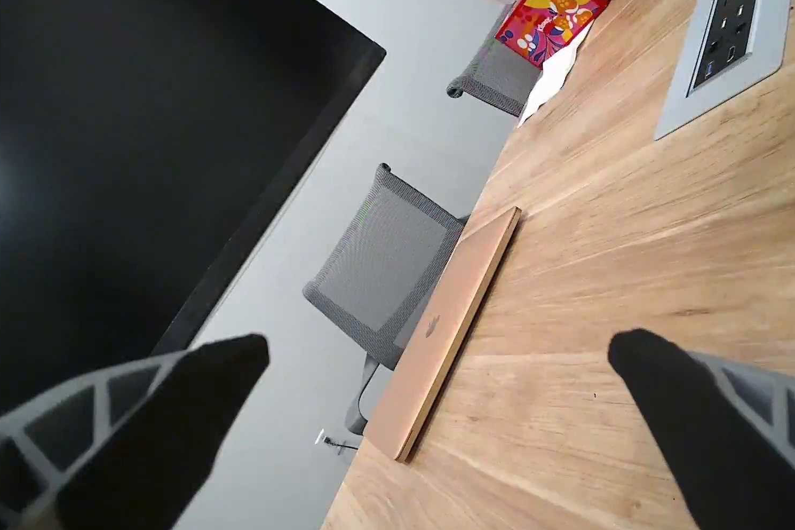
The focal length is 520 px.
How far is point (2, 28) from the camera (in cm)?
27.9
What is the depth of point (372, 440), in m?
0.600
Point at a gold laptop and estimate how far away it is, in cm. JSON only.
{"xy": [399, 428], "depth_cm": 52.7}
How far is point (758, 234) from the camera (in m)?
0.242
